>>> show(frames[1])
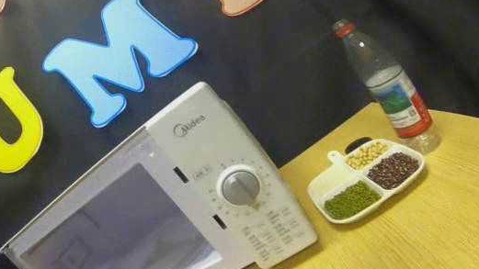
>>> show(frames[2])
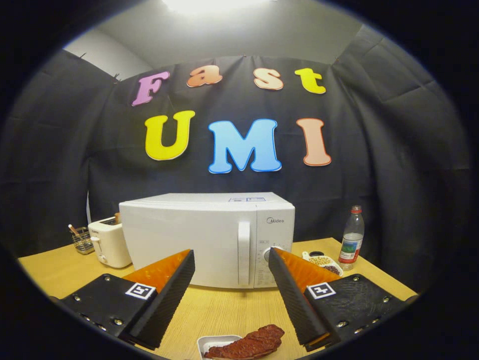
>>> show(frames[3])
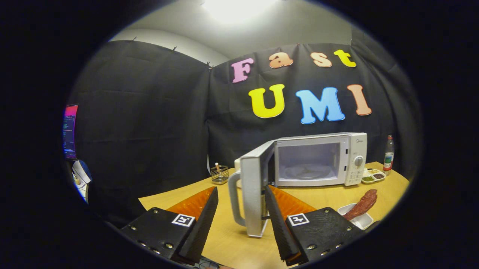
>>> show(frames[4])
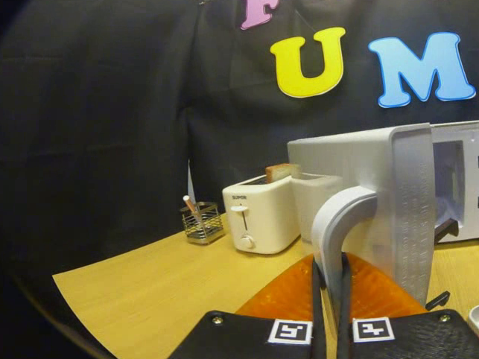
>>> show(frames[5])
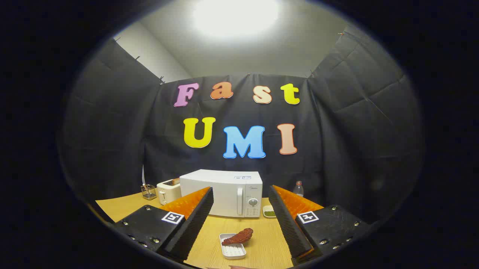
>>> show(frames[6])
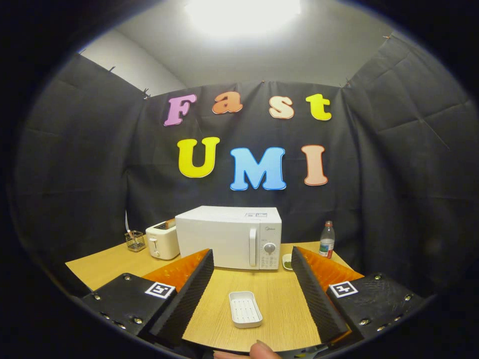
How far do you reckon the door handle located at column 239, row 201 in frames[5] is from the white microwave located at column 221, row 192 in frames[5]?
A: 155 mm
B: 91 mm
B: 91 mm

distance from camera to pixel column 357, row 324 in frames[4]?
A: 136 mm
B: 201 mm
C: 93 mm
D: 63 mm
D: 63 mm

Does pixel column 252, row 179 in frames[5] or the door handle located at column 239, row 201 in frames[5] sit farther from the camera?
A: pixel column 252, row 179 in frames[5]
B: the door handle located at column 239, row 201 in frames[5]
A: pixel column 252, row 179 in frames[5]

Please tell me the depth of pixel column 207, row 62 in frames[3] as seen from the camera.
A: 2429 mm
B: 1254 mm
B: 1254 mm

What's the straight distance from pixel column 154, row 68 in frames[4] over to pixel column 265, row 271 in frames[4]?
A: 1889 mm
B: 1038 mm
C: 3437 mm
B: 1038 mm

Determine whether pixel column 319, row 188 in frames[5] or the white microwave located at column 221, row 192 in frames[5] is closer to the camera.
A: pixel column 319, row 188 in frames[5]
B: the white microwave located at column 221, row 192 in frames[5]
B: the white microwave located at column 221, row 192 in frames[5]

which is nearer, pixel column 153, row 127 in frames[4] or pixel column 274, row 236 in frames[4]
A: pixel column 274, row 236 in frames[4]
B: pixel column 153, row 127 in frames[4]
A: pixel column 274, row 236 in frames[4]

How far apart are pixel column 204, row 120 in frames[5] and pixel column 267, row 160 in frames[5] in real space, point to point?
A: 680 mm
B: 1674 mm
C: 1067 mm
A: 680 mm

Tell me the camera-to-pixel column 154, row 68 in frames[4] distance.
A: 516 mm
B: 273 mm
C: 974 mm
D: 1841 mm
C: 974 mm

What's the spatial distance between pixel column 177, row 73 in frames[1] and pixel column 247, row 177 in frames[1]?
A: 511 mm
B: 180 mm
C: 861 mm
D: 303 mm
A: 511 mm

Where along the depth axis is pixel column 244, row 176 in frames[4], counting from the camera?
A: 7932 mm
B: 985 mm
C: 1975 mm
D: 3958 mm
B: 985 mm

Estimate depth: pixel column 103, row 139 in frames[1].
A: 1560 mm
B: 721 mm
B: 721 mm

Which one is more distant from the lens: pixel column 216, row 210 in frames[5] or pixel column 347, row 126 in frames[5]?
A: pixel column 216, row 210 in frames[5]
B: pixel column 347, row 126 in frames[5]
B: pixel column 347, row 126 in frames[5]

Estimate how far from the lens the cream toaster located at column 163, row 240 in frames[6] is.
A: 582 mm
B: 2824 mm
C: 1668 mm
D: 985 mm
A: 582 mm

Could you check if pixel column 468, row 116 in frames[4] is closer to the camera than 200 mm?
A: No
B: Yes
A: No

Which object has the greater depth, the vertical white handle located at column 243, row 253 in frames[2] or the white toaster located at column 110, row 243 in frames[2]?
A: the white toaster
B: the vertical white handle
A: the white toaster

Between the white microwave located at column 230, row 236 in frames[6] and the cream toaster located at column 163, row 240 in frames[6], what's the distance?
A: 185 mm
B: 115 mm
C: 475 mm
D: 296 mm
D: 296 mm

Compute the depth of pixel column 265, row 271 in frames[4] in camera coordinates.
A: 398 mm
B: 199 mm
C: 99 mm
A: 398 mm

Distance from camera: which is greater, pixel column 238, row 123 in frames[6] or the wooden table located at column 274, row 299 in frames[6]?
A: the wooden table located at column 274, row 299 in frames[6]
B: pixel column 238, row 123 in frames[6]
B: pixel column 238, row 123 in frames[6]

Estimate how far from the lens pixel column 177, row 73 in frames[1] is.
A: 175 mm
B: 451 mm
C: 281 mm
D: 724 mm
D: 724 mm

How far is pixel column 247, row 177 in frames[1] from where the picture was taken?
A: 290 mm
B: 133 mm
A: 290 mm

